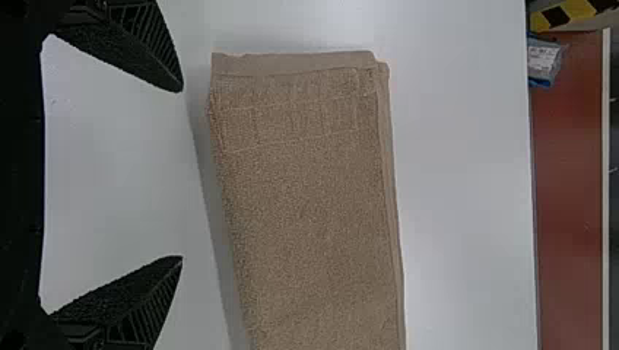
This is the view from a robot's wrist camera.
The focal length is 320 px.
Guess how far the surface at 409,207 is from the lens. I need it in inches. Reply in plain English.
The distance between the lens and the surface at 409,207 is 13.0 in.
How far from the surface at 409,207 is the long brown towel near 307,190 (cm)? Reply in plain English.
The long brown towel near 307,190 and the surface at 409,207 are 12.2 cm apart.
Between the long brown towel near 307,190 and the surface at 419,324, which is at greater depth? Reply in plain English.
Of the two, the long brown towel near 307,190 and the surface at 419,324, the farther is the surface at 419,324.
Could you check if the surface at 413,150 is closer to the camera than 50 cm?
Yes.
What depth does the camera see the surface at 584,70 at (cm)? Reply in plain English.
Seen from the camera, the surface at 584,70 lies at a depth of 213.2 cm.
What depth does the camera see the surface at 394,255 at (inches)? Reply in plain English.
The z-distance from the camera to the surface at 394,255 is 12.7 in.
